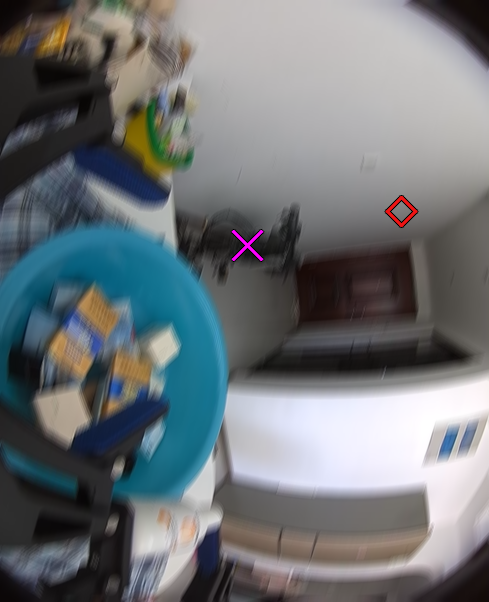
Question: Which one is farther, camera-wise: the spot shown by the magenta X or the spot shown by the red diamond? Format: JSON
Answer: {"value": "spot shown by the red diamond"}

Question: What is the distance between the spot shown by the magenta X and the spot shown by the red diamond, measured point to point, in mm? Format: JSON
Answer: {"value_mm": 1596}

